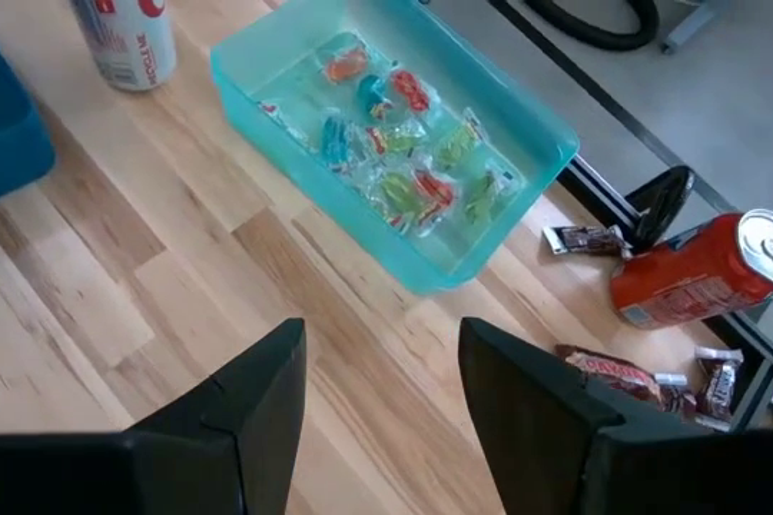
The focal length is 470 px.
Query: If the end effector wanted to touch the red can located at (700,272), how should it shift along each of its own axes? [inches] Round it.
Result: The TCP reaches the red can located at (700,272) after a tool-frame translation of 9 inches to the right, 3 inches down and 8 inches forward.
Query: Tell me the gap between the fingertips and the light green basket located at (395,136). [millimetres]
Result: Distance from the claw tips to the light green basket located at (395,136) is estimated at 330 millimetres.
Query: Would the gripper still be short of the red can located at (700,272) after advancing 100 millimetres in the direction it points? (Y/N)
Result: Y.
